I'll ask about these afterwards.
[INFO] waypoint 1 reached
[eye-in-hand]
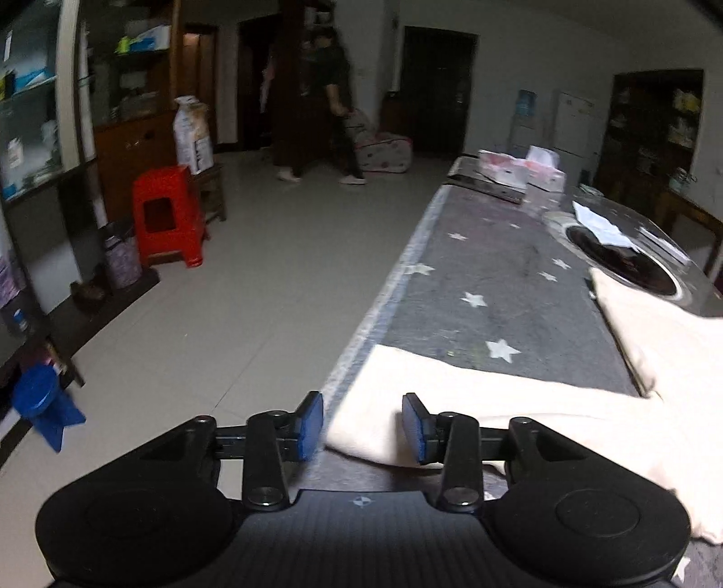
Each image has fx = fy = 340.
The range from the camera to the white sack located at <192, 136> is 5.0 ft.
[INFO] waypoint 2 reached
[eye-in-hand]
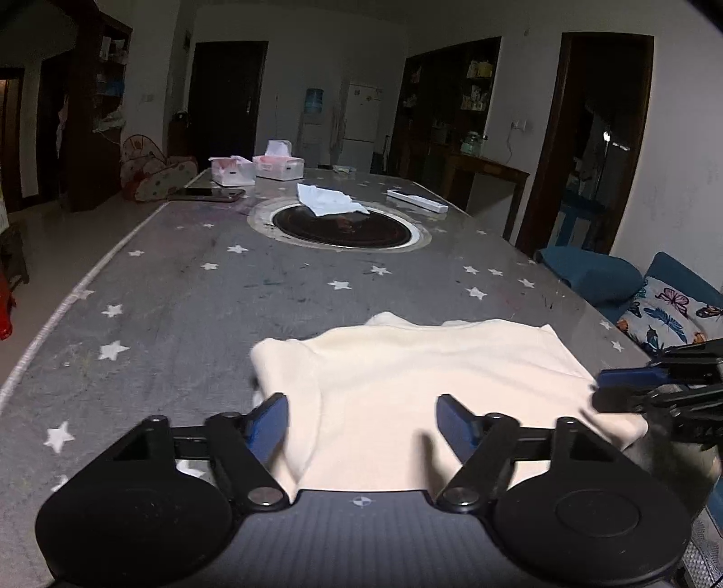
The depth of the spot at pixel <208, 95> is 11.6 ft.
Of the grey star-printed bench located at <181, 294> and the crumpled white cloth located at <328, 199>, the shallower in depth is the grey star-printed bench.
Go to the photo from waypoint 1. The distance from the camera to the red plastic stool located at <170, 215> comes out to 4.8 ft.
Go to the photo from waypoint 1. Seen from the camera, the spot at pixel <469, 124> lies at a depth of 13.0 ft.
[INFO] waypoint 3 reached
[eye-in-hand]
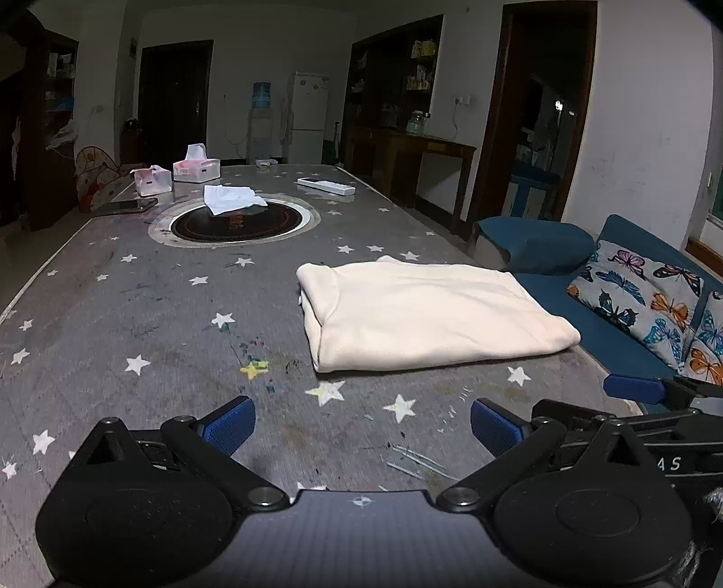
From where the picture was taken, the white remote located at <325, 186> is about 2.4 ft away.
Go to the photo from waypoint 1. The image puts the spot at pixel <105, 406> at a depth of 2.9 ft.
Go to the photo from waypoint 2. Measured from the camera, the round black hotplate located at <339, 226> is 1.8 ft away.
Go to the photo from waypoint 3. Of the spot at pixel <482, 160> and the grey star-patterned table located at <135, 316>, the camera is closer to the grey star-patterned table located at <135, 316>.
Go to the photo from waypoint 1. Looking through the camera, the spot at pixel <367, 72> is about 10.7 ft away.
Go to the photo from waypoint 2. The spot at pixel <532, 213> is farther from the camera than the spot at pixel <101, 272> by 6.5 ft.
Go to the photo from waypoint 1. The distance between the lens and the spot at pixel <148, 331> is 3.9 ft.
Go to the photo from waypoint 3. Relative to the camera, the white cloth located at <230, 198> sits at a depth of 2.1 ft.
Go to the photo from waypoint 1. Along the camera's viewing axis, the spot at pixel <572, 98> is 9.7 ft out.
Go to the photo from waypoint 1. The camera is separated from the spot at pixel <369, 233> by 6.6 ft.
